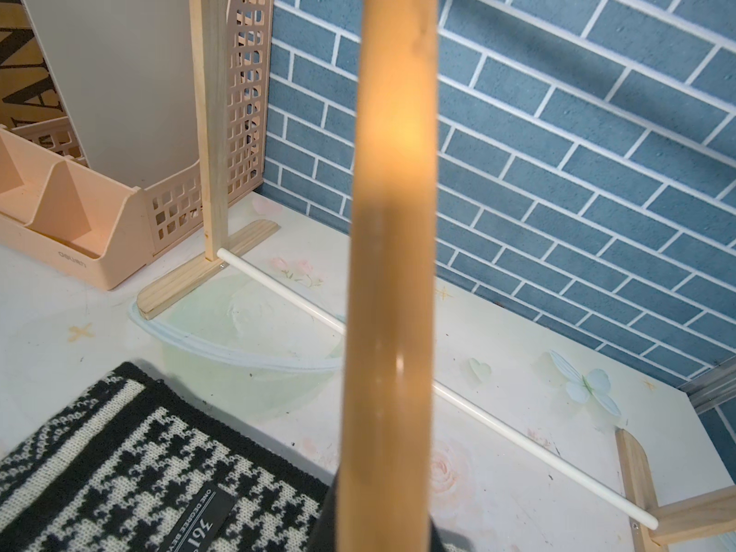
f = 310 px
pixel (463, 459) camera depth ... 34 cm.
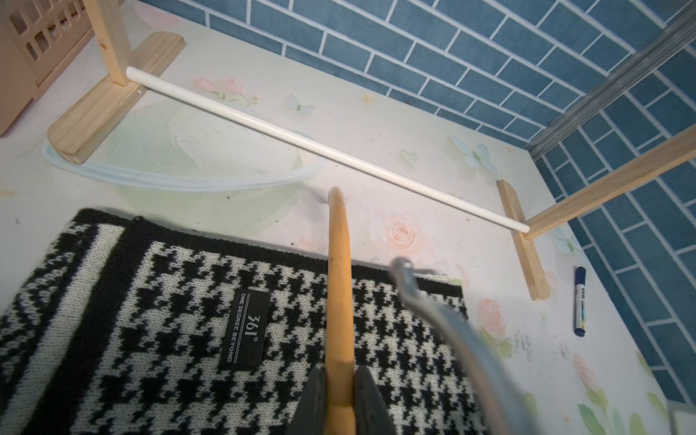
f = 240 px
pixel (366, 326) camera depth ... 24 cm.
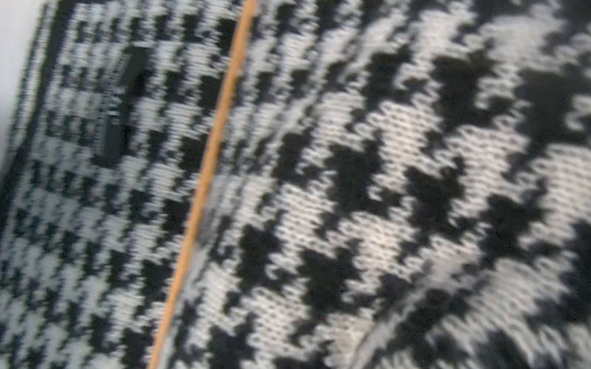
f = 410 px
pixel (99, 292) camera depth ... 20 cm.
